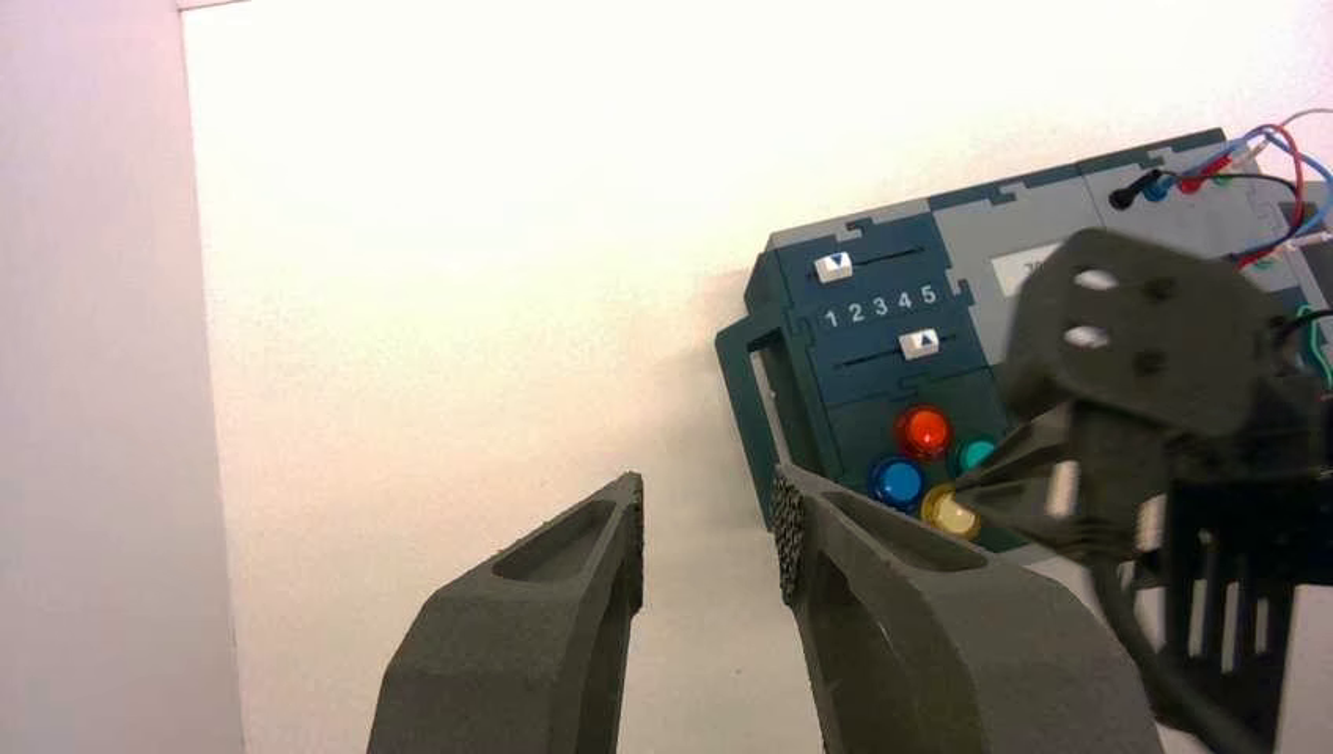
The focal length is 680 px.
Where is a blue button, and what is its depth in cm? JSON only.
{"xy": [895, 475], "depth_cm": 36.2}
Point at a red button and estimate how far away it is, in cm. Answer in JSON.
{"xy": [923, 431], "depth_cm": 36.8}
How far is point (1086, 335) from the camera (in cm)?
15.1
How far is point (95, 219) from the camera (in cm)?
39.4
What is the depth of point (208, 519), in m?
0.438
